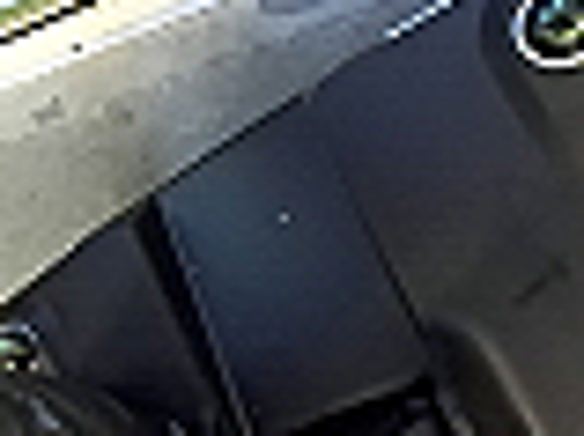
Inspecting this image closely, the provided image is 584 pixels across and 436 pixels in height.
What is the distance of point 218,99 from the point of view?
79.6cm

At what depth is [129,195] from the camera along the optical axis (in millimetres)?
868

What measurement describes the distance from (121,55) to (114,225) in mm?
331

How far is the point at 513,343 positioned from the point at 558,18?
20.8 cm

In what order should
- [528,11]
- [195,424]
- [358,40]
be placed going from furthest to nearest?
[358,40] > [195,424] > [528,11]

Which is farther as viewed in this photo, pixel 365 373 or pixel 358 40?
pixel 358 40

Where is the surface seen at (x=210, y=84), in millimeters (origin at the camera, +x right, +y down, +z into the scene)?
(-98, -161, 795)

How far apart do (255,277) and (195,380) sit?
10.0 cm

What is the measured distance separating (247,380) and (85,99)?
0.48 m

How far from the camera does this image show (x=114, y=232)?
58.8 centimetres

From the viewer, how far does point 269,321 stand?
0.56 metres

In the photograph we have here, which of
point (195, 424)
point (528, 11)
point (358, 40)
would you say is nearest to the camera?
point (528, 11)

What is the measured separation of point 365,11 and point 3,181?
585 millimetres

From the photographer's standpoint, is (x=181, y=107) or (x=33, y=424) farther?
(x=181, y=107)

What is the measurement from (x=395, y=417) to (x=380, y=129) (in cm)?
20.8

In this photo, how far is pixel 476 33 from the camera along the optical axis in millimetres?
434

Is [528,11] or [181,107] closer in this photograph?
[528,11]

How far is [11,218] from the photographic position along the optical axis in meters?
0.96

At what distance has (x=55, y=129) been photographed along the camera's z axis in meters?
0.90

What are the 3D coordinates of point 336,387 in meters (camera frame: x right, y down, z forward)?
(0.034, 0.135, 0.539)

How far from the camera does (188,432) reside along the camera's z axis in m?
0.56

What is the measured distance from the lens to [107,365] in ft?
1.96

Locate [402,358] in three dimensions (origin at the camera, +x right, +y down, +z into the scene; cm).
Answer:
(8.2, 10.6, 51.5)
